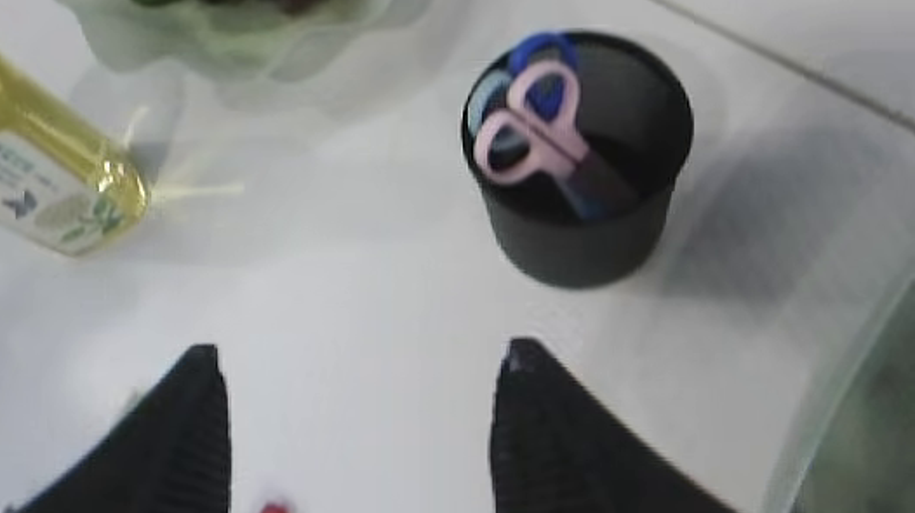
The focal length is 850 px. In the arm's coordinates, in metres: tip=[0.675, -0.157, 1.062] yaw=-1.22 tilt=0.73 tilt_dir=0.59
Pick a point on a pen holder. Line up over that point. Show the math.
Pen holder: pixel (587, 249)
Spot straight below the gripper: (476, 409)
Gap right in the picture ≈ 0.050 m
Gap up in the picture ≈ 0.057 m
Picture right, in the arm's axes = (cos(yaw), sin(yaw)) = (cos(-1.22), sin(-1.22)) = (0.344, -0.939)
Picture up, in the arm's axes = (-sin(yaw), cos(yaw)) = (0.939, 0.344)
Move = gap right × picture right + gap up × picture up = 0.050 × (0.344, -0.939) + 0.057 × (0.939, 0.344) = (0.071, -0.027) m
Target = tip + move = (0.675, -0.157) + (0.071, -0.027) = (0.746, -0.184) m
Length of the move = √(0.071² + (-0.027)²) = 0.076 m
Lined up before the move (within 0.02 m)? 0.076 ≥ 0.02, so no
